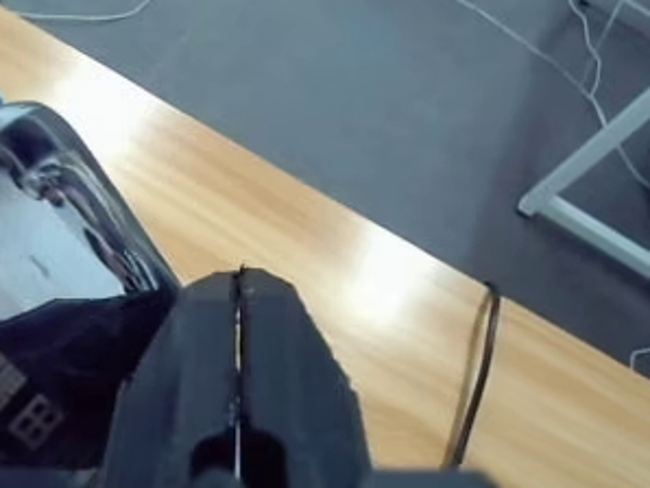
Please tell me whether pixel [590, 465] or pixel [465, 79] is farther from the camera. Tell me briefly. That would be pixel [465, 79].
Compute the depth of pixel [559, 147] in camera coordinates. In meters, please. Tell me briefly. About 2.16 meters from the camera.
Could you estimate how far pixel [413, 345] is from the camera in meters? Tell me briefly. I'd estimate 0.51 meters.
